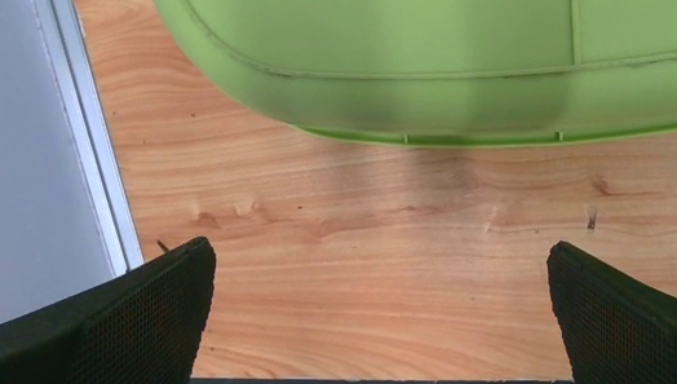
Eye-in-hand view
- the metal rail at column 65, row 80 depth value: 329 millimetres.
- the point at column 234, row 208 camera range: 264 millimetres.
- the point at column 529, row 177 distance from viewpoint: 218 millimetres.
